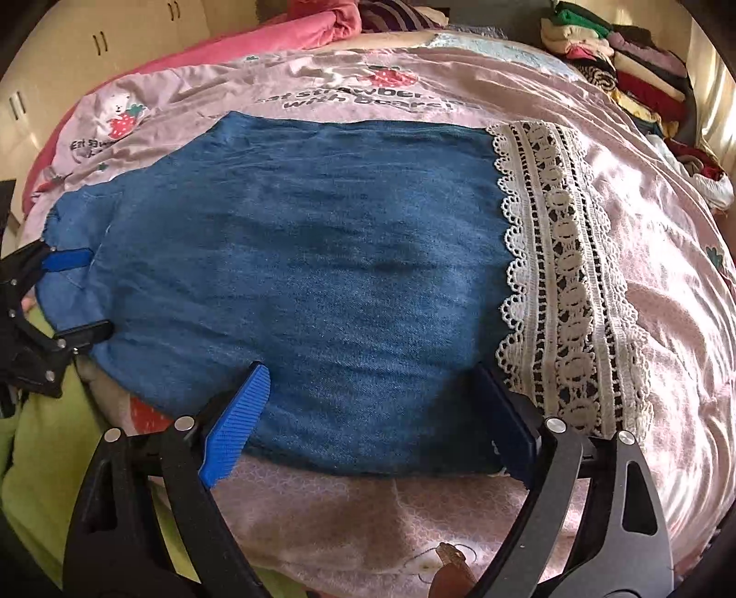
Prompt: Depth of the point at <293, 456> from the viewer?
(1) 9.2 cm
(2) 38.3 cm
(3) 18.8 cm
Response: 1

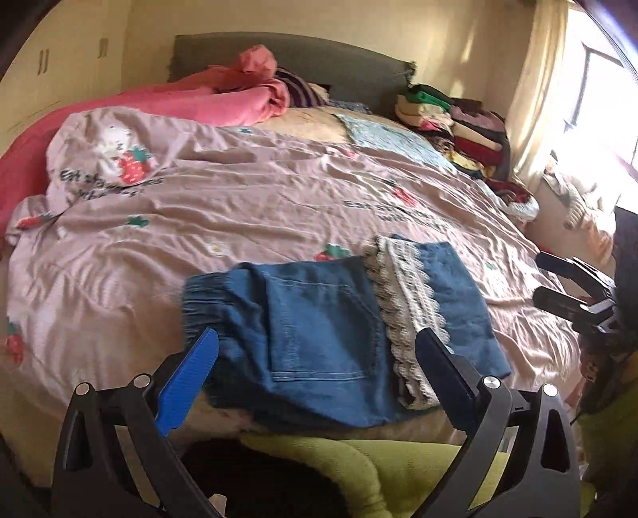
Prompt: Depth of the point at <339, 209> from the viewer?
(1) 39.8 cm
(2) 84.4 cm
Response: 1

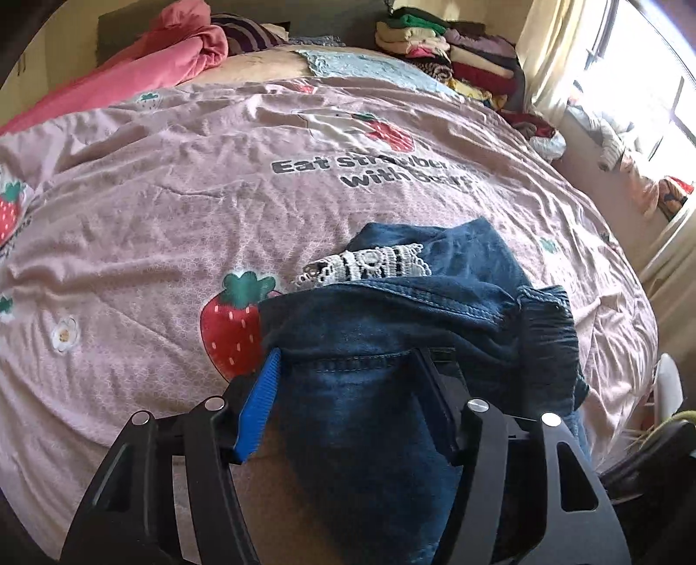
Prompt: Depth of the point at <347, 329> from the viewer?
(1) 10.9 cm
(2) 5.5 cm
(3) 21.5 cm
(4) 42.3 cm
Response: 1

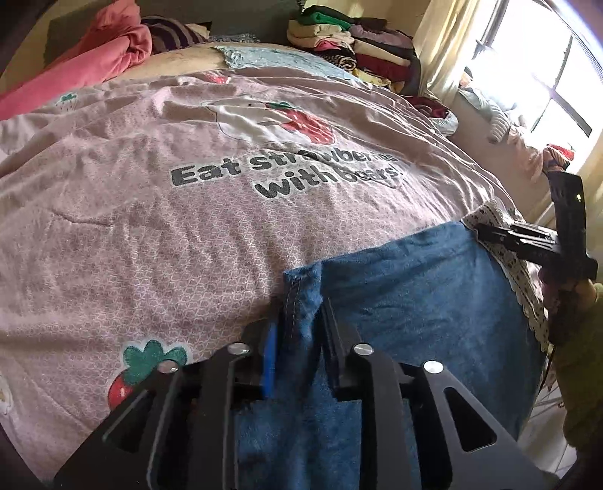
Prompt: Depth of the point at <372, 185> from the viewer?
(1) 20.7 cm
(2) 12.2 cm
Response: 1

